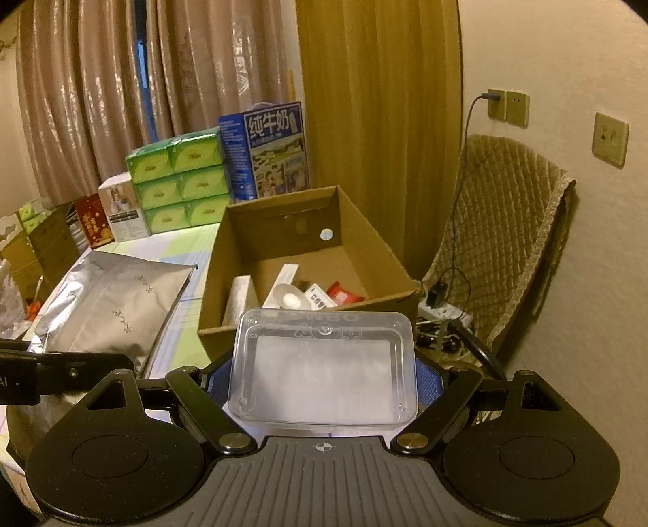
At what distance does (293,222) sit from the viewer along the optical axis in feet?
1.856

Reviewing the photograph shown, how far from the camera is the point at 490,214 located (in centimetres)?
70.3

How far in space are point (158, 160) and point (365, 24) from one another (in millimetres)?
676

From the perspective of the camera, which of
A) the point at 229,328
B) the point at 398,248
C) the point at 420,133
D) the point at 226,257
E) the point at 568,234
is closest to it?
the point at 229,328

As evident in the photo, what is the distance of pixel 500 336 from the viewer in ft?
2.240

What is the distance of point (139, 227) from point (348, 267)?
0.617 meters

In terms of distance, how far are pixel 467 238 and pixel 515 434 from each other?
0.869 metres

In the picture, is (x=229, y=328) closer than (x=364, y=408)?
No

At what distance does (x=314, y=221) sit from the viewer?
0.574 meters

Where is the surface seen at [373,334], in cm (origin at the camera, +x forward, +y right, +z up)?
(12.8, 2.2, -2.3)

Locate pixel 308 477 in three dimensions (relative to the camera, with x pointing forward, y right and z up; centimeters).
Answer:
(4.6, -0.2, -3.5)

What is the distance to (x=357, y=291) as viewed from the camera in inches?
19.68

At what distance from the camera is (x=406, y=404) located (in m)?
0.110

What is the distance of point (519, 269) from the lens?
0.599m

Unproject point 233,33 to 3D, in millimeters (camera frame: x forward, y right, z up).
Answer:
(1142, -463, 1283)

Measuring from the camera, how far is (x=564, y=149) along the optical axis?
454 millimetres

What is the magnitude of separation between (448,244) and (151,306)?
35.97 inches

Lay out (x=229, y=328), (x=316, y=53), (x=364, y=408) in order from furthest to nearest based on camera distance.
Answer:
(x=316, y=53), (x=229, y=328), (x=364, y=408)

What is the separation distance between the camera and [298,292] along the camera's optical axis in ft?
1.403

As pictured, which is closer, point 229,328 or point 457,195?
point 229,328

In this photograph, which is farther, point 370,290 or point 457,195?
point 457,195

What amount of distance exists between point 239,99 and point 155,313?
62.21 inches

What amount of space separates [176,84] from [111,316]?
1704 mm
